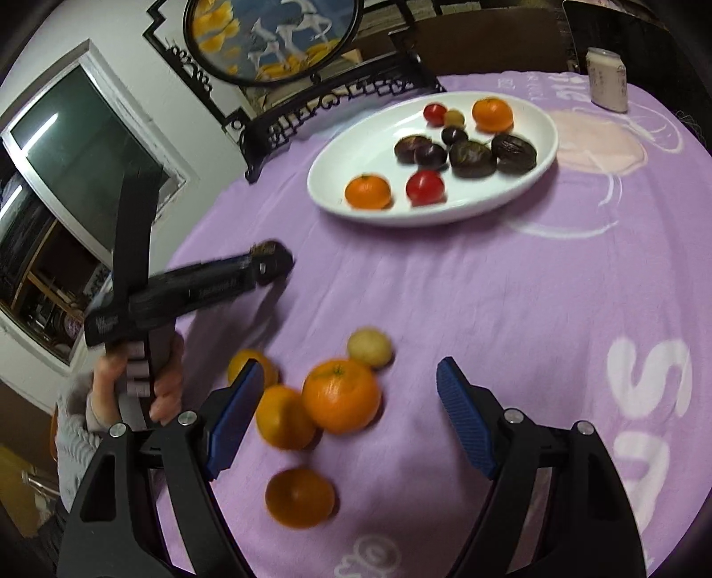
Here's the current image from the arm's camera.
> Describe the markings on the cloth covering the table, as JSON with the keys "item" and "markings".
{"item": "tablecloth", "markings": "white letters and line drawings, with a pale pink patch"}
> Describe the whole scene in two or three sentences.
A table with a purple cloth holds a group of orange and yellowish fruit near the front and a white oval plate of red, orange and dark fruit farther back. Two black gripper jaws with blue pads reach in from the bottom, and a hand at the left holds another black device near a small dark item. Behind the table are a black ornate frame with a picture, a pale can-like container and a window.
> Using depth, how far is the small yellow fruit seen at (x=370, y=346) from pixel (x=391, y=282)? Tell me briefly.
Estimated: 0.059 metres.
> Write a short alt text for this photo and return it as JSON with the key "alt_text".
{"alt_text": "Black gripper jaws over a purple cloth with orange and yellowish fruit, and a white plate of mixed fruit behind"}
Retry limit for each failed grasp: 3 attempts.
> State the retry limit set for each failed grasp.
3 attempts
